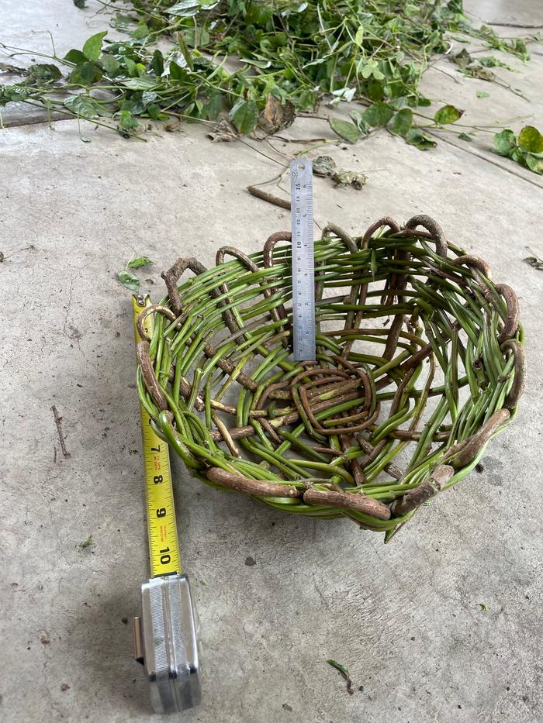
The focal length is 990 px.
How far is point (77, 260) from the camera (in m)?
0.96
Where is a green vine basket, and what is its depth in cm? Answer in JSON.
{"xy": [357, 386], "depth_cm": 84.1}
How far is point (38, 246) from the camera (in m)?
0.96
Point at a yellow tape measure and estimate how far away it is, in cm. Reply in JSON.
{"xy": [157, 480], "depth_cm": 76.1}
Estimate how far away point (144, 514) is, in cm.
74.9
